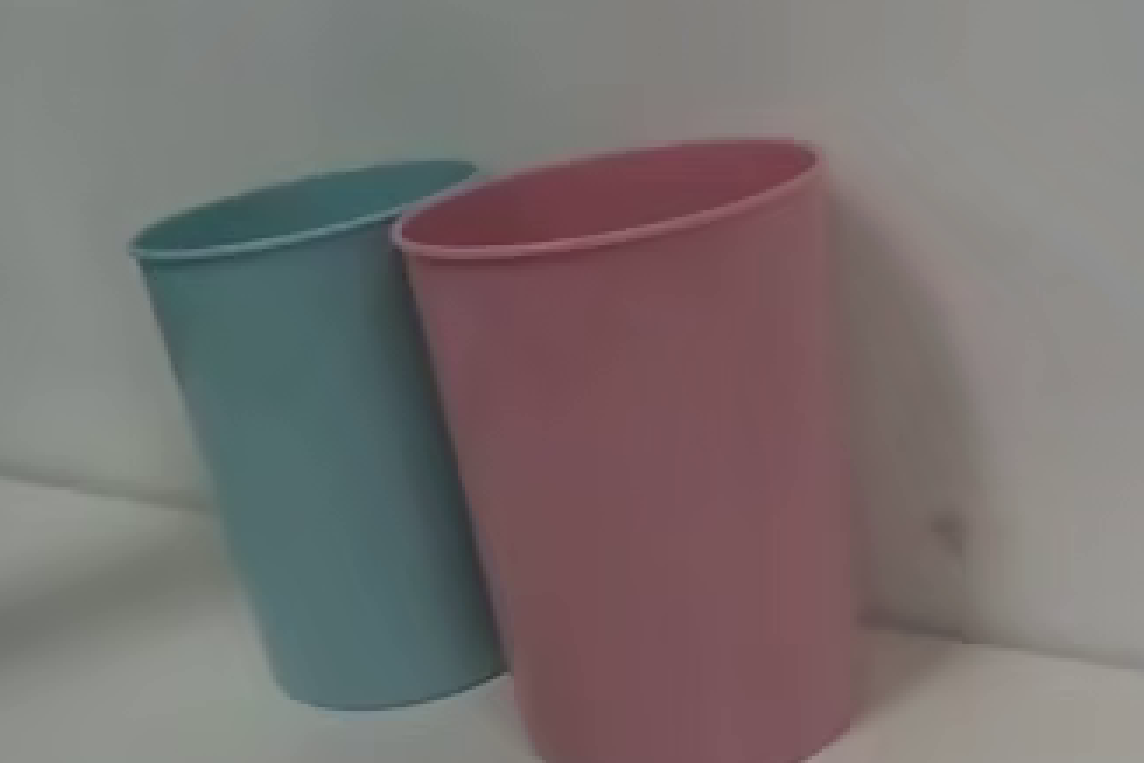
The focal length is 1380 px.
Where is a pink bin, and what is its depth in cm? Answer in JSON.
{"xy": [648, 435], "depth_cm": 47.3}
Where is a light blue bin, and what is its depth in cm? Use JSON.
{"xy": [299, 358], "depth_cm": 56.4}
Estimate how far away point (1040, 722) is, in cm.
54.5
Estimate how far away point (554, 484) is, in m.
0.492
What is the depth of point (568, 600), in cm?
51.9
